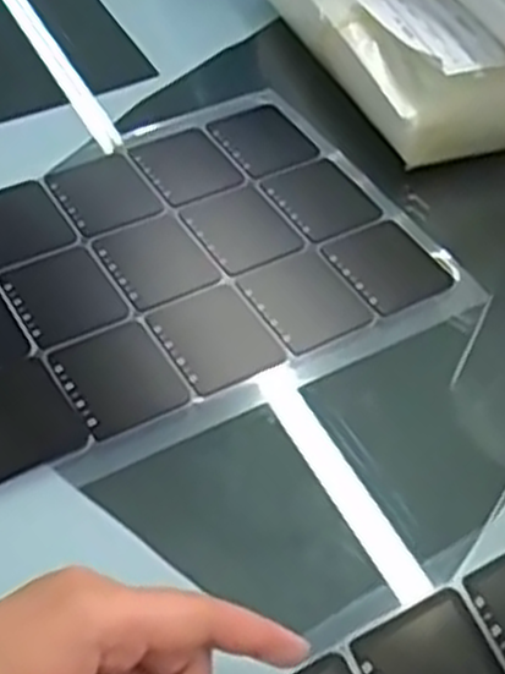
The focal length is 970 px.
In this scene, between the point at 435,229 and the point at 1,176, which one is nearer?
the point at 1,176

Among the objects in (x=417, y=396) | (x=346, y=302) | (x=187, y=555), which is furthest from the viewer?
(x=417, y=396)

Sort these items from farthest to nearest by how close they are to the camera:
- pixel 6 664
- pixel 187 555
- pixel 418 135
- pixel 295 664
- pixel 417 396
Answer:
pixel 417 396, pixel 418 135, pixel 187 555, pixel 295 664, pixel 6 664

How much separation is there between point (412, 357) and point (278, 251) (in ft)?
0.695

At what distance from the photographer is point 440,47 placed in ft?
1.799

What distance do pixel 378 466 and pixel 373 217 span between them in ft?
0.811

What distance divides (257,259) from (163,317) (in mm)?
63

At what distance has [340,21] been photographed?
0.589 m

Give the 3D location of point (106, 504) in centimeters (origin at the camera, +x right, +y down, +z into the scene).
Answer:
(-6.2, 7.1, 41.3)

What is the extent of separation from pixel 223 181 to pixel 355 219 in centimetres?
7.6

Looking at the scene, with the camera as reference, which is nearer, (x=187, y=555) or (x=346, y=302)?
(x=187, y=555)

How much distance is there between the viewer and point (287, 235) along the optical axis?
0.518m

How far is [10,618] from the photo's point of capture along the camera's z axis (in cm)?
31.9

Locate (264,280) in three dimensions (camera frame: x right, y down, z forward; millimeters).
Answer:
(6, -29, 496)

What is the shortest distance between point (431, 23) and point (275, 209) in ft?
0.482

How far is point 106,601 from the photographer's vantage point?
31.3 centimetres

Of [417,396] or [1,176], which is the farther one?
[417,396]

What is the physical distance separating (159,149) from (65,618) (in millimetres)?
316

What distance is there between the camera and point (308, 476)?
0.434m

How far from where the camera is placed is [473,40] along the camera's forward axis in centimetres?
55.8

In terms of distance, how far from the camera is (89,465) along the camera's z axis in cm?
42.0

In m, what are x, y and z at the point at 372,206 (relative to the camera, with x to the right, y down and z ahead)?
(0.066, -0.073, 0.545)

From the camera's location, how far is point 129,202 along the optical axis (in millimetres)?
521
